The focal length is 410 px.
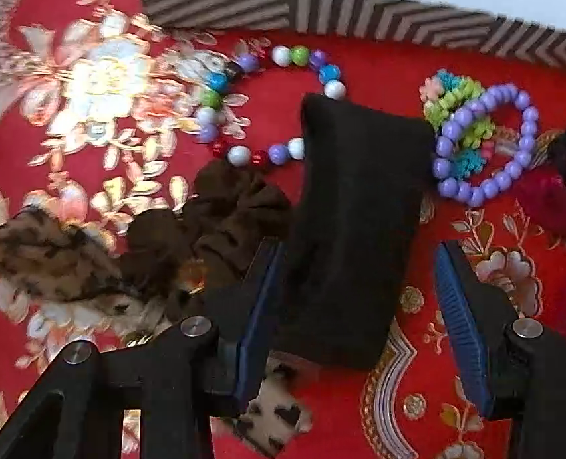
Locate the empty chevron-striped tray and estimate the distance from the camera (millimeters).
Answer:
(364, 15), 173 millimeters

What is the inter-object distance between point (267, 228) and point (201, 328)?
84 mm

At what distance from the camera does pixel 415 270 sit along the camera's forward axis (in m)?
0.178

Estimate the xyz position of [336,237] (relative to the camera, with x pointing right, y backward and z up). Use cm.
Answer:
(1.9, -14.5, -0.3)

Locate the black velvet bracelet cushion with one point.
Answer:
(356, 211)

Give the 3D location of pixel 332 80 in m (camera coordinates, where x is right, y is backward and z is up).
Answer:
(0.023, -0.186, 0.071)

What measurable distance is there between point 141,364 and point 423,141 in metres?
0.135

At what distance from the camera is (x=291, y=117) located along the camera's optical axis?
191 millimetres

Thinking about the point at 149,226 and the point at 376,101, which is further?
the point at 376,101

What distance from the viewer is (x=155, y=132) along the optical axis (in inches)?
7.53

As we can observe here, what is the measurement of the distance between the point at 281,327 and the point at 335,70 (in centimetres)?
12.1

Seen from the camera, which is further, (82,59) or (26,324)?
(82,59)

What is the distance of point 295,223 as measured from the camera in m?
0.157

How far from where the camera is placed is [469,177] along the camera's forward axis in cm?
18.3

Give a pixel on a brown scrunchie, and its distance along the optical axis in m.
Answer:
[225, 218], 0.160 m

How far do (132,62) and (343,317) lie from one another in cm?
16.5

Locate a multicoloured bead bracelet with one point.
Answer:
(257,117)

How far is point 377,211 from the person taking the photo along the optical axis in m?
0.149

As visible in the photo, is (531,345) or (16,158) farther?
(16,158)

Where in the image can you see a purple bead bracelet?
(487, 152)

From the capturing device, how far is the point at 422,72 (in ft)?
0.639

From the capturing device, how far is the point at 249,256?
0.149 metres
